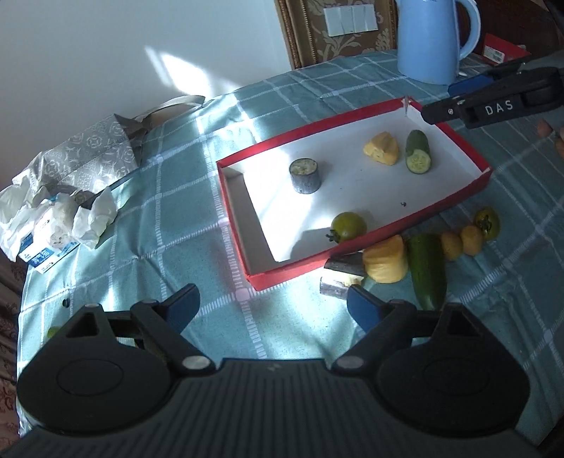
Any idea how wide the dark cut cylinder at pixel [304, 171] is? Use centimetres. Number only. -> 3.2
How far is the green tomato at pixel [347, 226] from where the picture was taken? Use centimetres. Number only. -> 23.7
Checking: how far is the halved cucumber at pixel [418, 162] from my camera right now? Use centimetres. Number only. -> 28.1
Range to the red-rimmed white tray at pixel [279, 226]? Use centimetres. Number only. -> 29.3
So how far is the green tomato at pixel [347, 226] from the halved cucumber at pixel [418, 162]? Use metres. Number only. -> 0.139
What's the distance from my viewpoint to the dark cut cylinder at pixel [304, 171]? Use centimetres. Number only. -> 28.8
